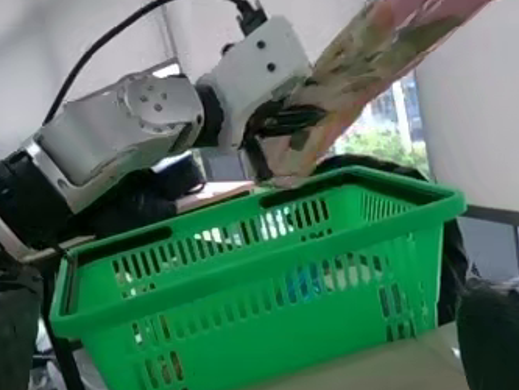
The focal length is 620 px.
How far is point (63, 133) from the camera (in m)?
0.379
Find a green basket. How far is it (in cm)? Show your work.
Position in the image: (228, 297)
Edge pixels: (83, 340), (442, 232)
Span in the image = √((442 - 83)² + (340 - 232)²) = 375 px
Real span ≈ 35.3 cm
Distance from the camera = focal length × real span / span in the image = 620 × 35.3 / 375 = 58.4 cm
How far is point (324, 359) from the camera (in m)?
0.597
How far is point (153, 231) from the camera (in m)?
0.807
